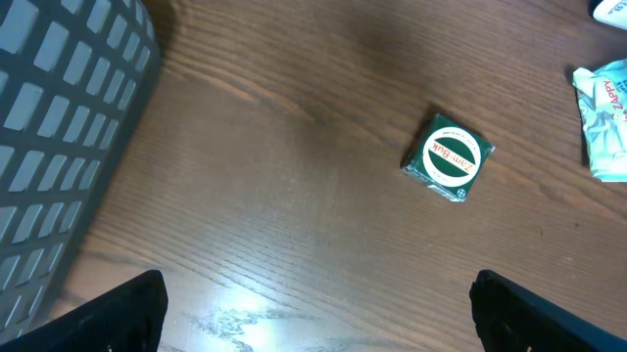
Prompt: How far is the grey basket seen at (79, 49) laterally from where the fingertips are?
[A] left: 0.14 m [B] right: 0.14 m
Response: [A]

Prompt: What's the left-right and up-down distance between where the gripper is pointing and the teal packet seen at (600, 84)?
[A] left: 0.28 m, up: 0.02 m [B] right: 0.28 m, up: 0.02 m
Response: [B]

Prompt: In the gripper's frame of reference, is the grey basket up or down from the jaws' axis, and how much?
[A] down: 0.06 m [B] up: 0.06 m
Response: [B]

